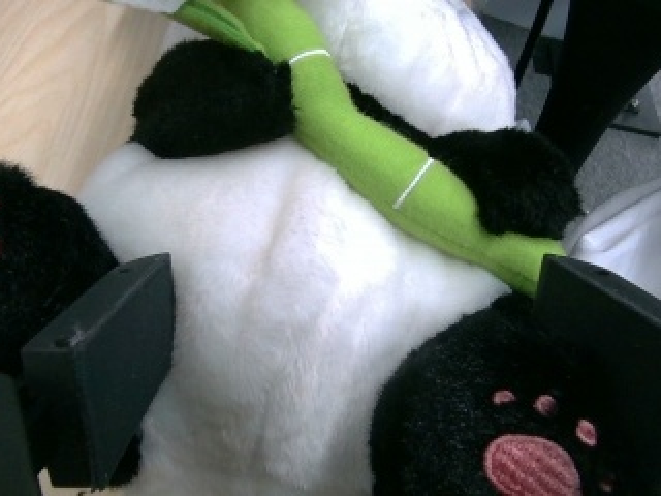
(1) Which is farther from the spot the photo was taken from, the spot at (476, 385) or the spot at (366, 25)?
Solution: The spot at (366, 25)
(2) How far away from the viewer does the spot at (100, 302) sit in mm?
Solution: 70 millimeters
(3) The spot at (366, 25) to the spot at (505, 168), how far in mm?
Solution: 59 millimeters
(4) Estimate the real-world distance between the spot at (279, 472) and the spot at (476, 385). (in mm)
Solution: 49 millimeters
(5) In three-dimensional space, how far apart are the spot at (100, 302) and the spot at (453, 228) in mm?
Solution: 77 millimeters
